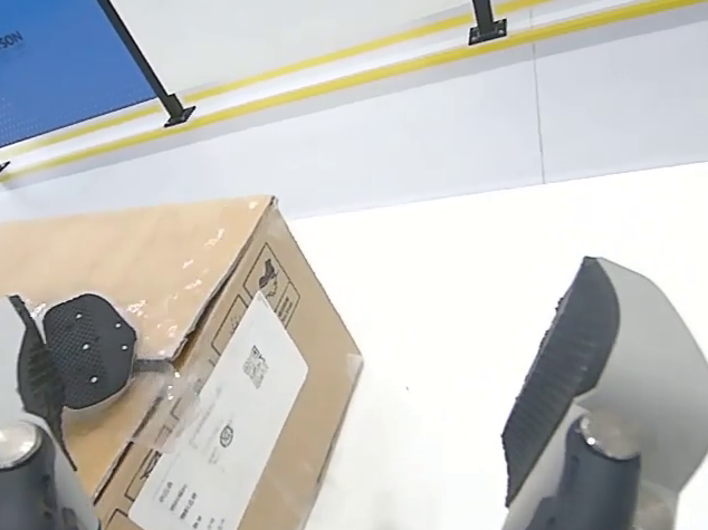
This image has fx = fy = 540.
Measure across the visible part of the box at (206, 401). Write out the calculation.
True size ≈ 27.8 cm
Endpoints: (61, 217), (303, 524)
Size in the image = √((303 - 61)² + (524 - 217)²) = 391 px
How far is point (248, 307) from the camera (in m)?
0.295
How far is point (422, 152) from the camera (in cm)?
163.7
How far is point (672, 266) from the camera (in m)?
0.367
